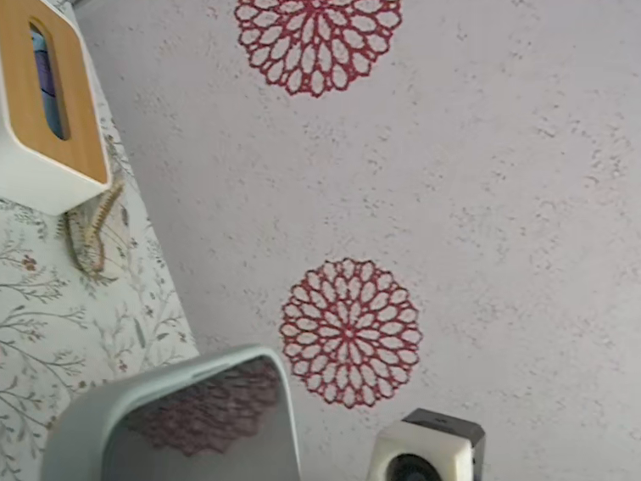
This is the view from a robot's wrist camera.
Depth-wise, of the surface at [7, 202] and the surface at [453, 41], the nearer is the surface at [7, 202].
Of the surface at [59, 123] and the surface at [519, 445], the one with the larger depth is the surface at [519, 445].
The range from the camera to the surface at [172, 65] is 740 mm.
